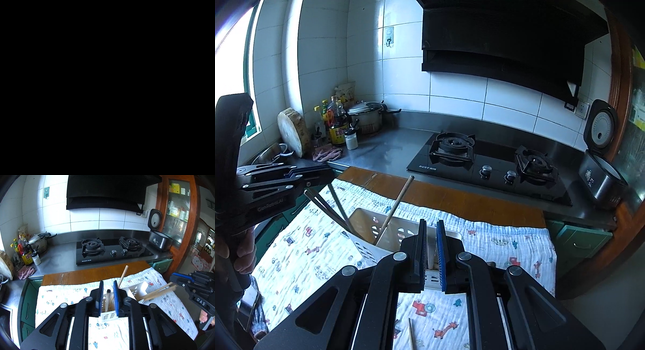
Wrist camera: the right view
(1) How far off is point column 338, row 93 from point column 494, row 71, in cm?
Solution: About 98.8 centimeters apart.
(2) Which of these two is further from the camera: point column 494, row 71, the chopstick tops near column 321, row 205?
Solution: Point column 494, row 71, I'd say.
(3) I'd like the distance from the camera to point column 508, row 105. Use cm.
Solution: It's about 79.4 centimeters away.
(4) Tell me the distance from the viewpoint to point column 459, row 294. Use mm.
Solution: Its depth is about 287 millimeters.
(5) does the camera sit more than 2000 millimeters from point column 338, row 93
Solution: no
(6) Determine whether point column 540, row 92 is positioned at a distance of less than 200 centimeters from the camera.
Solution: yes
